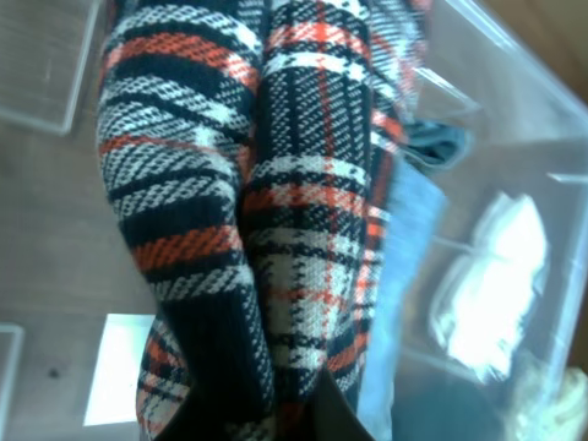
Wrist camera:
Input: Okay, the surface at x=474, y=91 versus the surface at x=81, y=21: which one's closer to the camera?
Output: surface at x=81, y=21
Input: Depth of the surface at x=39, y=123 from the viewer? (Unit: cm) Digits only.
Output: 19.1
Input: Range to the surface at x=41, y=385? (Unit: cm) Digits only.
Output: 20.6
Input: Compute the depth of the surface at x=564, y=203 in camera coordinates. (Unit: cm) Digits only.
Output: 55.1
